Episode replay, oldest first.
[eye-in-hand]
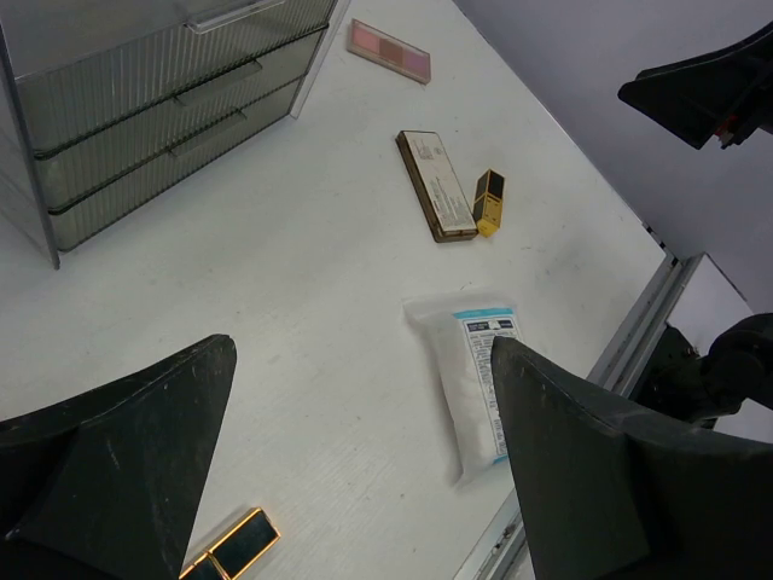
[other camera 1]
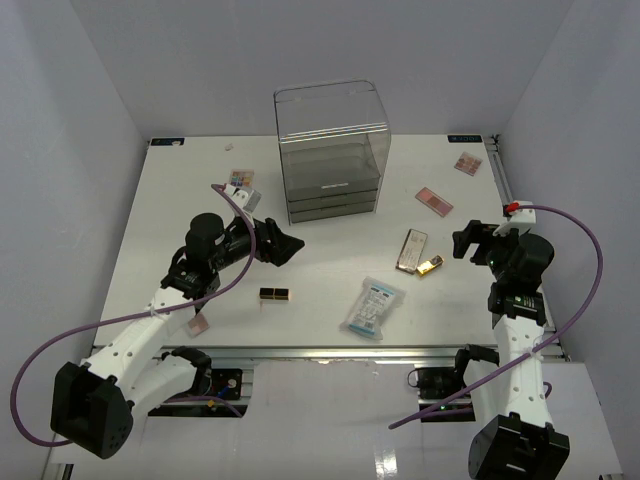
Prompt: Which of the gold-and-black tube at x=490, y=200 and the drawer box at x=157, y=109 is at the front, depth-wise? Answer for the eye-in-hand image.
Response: the drawer box

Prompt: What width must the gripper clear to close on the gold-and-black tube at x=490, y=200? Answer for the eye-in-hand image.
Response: 3.2 centimeters

